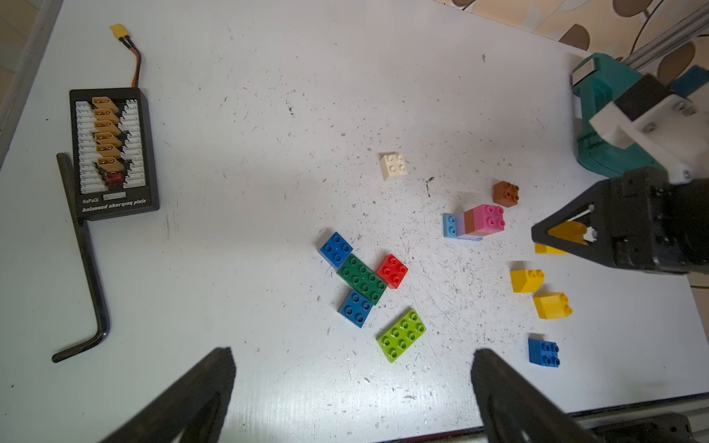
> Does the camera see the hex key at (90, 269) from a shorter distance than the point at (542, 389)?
yes
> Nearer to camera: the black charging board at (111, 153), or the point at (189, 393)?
point at (189, 393)
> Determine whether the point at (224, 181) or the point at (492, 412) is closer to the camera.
point at (492, 412)
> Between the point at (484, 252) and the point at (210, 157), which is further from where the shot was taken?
point at (484, 252)
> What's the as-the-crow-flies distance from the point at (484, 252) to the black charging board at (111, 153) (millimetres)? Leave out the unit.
504
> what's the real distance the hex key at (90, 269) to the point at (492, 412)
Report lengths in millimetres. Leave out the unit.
368
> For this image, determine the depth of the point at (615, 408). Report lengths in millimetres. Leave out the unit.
388
